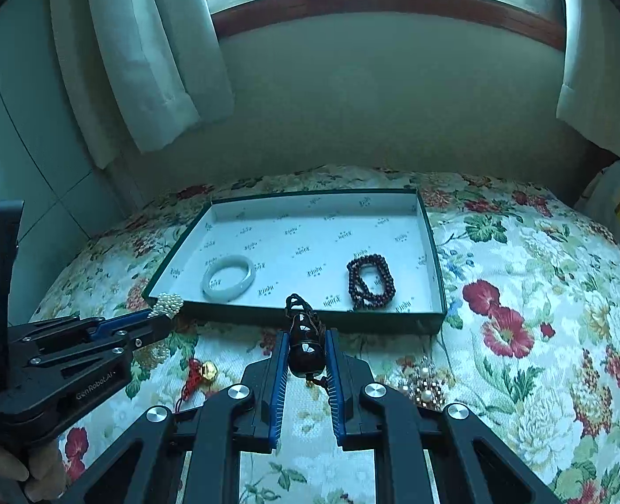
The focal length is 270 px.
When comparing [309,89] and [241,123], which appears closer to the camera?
[309,89]

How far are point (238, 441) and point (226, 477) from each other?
0.018 meters

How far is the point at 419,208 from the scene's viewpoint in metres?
0.337

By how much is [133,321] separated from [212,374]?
9.9 centimetres

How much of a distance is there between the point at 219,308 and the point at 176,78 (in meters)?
0.439

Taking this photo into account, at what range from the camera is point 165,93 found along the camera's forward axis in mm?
377

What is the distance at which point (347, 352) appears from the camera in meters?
0.222

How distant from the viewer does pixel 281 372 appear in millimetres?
85

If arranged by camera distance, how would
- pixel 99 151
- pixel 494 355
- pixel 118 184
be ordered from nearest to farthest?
1. pixel 494 355
2. pixel 99 151
3. pixel 118 184

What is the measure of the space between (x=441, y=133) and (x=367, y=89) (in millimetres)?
186

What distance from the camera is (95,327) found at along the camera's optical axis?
0.456 ft

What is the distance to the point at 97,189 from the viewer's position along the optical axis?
62.6 cm

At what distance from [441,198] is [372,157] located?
0.210m

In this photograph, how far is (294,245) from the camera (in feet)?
1.150

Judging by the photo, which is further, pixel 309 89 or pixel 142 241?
pixel 309 89

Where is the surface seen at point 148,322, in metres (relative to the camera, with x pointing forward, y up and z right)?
(0.158, -0.047, -0.111)

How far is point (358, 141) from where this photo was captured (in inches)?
21.83

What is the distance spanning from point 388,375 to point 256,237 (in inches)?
10.12

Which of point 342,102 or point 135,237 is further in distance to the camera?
point 342,102

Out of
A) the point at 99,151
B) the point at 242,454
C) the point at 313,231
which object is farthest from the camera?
the point at 99,151

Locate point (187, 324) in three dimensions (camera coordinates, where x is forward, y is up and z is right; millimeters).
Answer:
(279, -81, -140)

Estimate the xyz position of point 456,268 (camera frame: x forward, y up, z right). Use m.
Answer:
(0.277, -0.016, 0.167)

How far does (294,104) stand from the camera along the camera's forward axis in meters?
0.524
